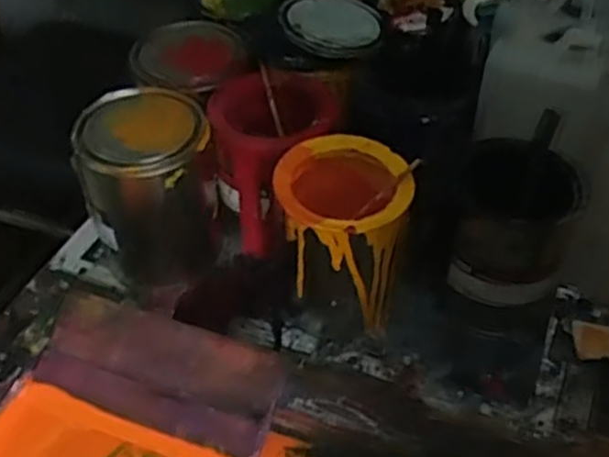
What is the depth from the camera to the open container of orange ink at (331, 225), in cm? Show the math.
Opposite edges: (355, 135), (355, 329)
Actual span across the line of sight ≈ 16.9 cm
Span in pixels = 329 - 135 = 194 px
Focal length ≈ 730 px
Distance = focal length · actual span / span in pixels = 730 · 16.9 / 194 = 63.6 cm
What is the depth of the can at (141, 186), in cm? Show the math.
Opposite edges: (144, 86), (145, 286)
Actual span across the line of sight ≈ 18.0 cm
Span in pixels = √((145 - 144)² + (286 - 86)²) = 200 px
Distance = focal length · actual span / span in pixels = 730 · 18.0 / 200 = 65.7 cm
